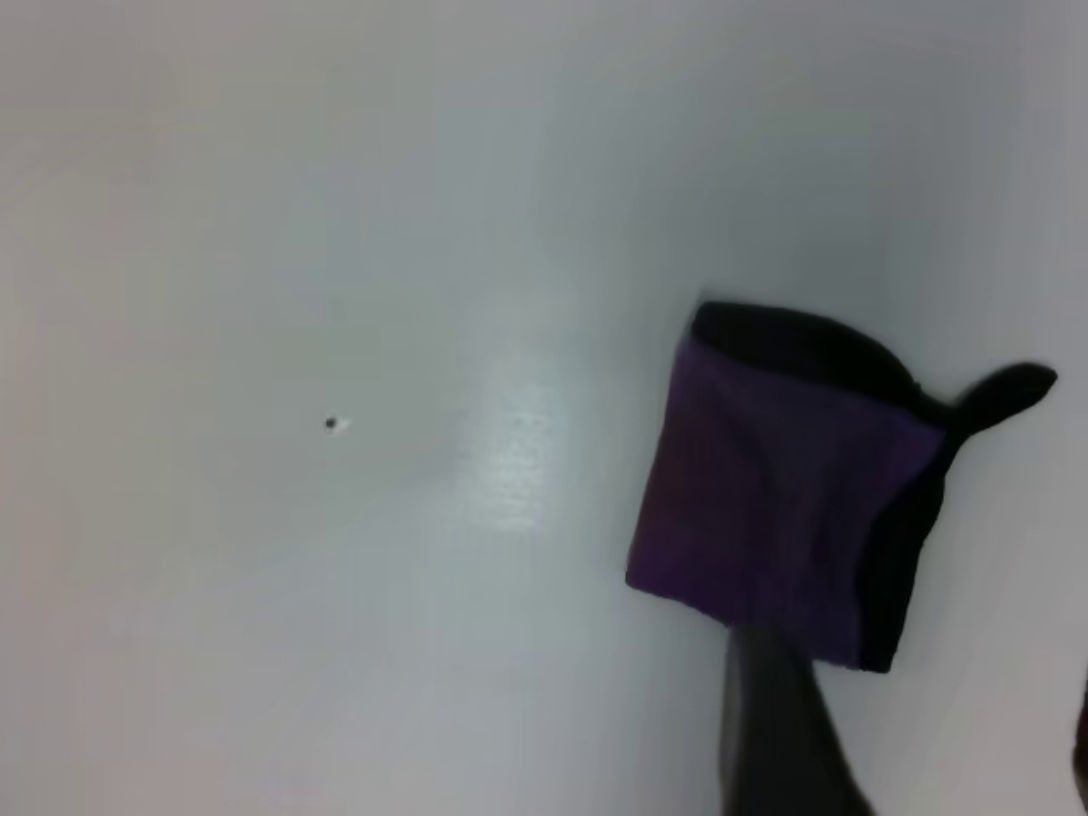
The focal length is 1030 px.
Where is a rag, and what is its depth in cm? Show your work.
Location: (772, 509)
Endpoints: (800, 644), (872, 338)
Apparent size = √((872 − 800)² + (644 − 338)²) = 314 px
Real size ≈ 11.9 cm
Distance = focal length × real size / apparent size = 1030 × 11.9 / 314 = 39.0 cm
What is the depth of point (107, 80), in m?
0.38
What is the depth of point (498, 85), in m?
0.37
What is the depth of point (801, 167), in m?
0.37
